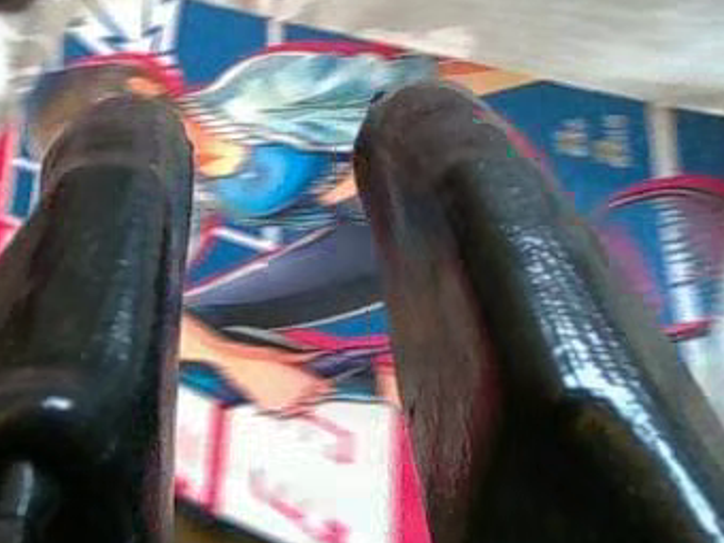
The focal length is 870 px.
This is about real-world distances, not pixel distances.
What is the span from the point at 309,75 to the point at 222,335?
0.089m

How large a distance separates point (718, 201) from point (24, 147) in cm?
20.0

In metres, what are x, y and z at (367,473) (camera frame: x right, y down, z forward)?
(0.000, 0.048, 0.209)

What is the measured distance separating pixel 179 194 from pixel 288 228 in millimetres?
153

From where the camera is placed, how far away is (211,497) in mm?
205

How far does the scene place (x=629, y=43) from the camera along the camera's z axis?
27.2 cm

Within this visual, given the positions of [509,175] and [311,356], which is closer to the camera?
[509,175]

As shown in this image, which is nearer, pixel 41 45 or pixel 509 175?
pixel 509 175

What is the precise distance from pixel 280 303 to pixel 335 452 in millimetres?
43

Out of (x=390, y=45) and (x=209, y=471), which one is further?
(x=390, y=45)

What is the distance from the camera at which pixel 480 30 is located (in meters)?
0.275

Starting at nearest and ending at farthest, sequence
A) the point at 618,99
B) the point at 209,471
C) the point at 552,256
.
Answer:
1. the point at 552,256
2. the point at 209,471
3. the point at 618,99

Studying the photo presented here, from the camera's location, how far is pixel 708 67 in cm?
26.7

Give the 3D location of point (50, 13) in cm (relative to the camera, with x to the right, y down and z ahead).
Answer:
(-11.3, -9.3, 29.0)

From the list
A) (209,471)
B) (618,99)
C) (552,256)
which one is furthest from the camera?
(618,99)

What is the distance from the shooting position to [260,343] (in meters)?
0.223

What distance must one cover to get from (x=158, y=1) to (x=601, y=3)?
0.145 meters

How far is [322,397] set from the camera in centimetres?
21.7

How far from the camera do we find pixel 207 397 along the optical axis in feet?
0.712

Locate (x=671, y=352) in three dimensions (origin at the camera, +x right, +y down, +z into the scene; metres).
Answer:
(0.024, 0.006, 0.071)

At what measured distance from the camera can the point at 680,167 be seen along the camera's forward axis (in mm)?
238

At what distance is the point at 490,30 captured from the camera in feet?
0.902

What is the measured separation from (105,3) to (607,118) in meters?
0.164
